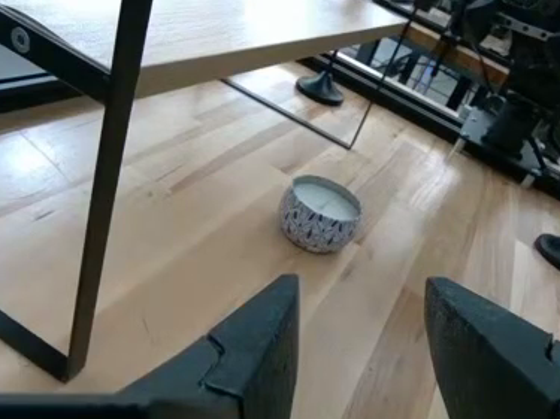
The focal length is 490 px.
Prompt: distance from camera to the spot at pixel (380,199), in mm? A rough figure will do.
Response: approximately 475 millimetres

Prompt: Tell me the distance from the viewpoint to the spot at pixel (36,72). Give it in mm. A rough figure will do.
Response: approximately 413 millimetres

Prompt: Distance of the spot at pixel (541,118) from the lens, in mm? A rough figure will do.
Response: approximately 650 millimetres

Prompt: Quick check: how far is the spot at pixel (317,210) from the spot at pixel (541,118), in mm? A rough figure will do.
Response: approximately 476 millimetres

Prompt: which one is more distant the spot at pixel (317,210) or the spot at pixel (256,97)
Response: the spot at pixel (256,97)

